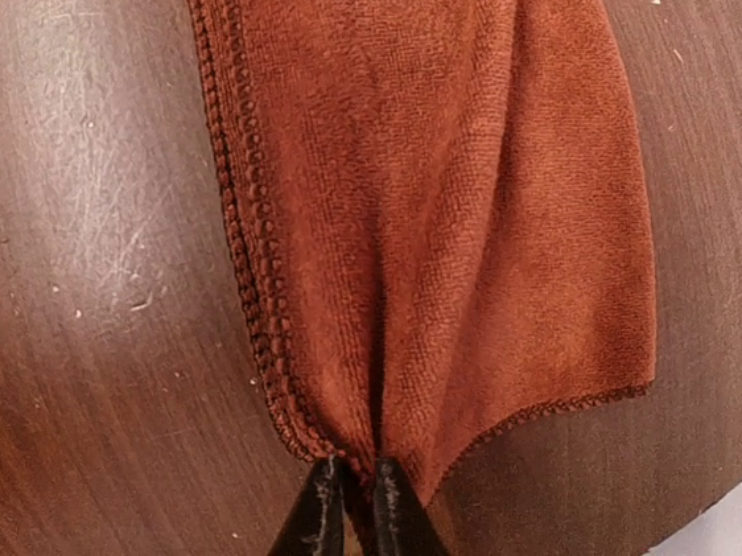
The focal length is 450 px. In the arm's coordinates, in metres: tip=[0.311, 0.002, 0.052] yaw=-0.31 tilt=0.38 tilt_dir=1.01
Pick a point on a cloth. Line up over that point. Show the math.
Cloth: pixel (421, 119)
Where the gripper would land: (347, 420)
Offset right in the picture ≈ 0.025 m
Offset up in the picture ≈ 0.087 m
Picture right, in the arm's axes = (cos(yaw), sin(yaw)) = (cos(-0.31), sin(-0.31)) = (0.952, -0.305)
Picture up, in the arm's axes = (-sin(yaw), cos(yaw)) = (0.305, 0.952)
Move = offset right × picture right + offset up × picture up = 0.025 × (0.952, -0.305) + 0.087 × (0.305, 0.952) = (0.050, 0.075) m
New position = tip + move = (0.311, 0.002) + (0.050, 0.075) = (0.361, 0.077) m
Length of the move = √(0.050² + 0.075²) = 0.090 m
Lined up already (within 0.02 m)? 0.090 ≥ 0.02, so no
